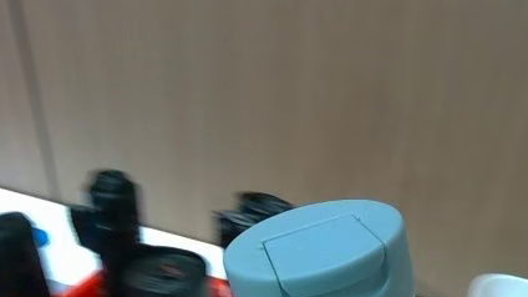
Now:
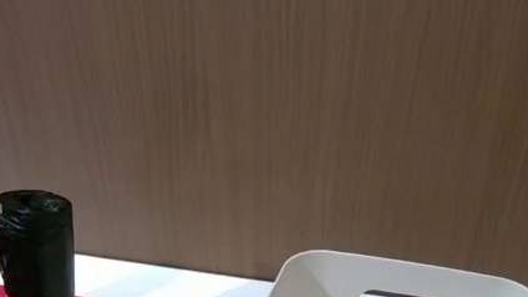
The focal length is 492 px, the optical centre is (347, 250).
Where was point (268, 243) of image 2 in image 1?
[426, 260]
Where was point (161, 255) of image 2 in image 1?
hidden
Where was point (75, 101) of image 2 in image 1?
[270, 111]
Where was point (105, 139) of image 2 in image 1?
[290, 147]
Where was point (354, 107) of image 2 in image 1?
out of view
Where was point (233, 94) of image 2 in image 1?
[422, 115]
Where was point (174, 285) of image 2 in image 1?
hidden
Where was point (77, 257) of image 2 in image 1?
hidden
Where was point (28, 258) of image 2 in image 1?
hidden
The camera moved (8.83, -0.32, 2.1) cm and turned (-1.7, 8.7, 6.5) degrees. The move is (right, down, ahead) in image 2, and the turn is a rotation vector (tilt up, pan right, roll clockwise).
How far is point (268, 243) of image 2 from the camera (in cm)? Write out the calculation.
Match in image 1: (426, 260)
Lens distortion: small
With the camera's turn undone = (426, 260) rotated by (1.7, -8.7, -6.5) degrees = (351, 241)
Shift in x = 351 - 268 = 83 px
Pixels from centre = 351 - 347 = 4 px
Depth = (focal length * move right - pixels from centre * move ahead) / shift = (492 * 8.83 - 4 * 2.1) / 83 = (4344.36 - 8.4) / 83 = 4335.96 / 83 = 52.2 cm
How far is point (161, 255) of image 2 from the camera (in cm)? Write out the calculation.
Match in image 1: hidden, so can't triangulate
Depth ~ 55.2 cm
